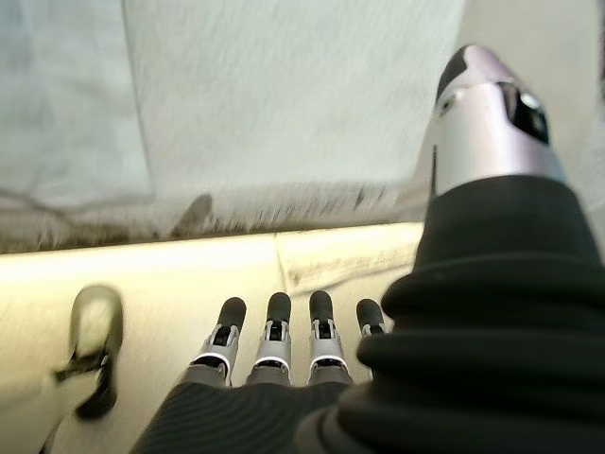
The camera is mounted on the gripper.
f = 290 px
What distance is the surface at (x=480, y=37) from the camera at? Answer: 258mm
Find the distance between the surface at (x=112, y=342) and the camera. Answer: 384mm
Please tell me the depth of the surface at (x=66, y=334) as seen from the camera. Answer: 369mm
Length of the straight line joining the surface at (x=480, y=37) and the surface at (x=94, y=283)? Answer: 508mm
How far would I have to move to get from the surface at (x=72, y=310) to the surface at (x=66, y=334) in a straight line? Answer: 29mm
